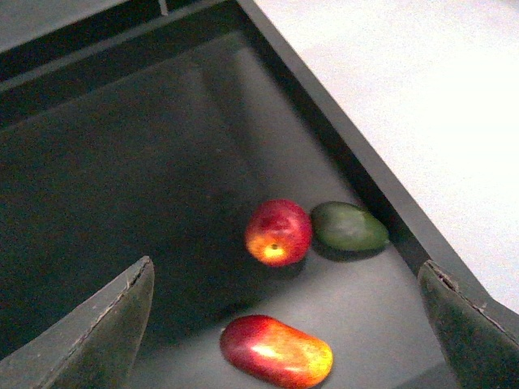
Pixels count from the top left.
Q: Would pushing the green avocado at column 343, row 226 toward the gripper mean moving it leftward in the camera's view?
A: yes
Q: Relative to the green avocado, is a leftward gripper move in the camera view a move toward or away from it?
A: away from
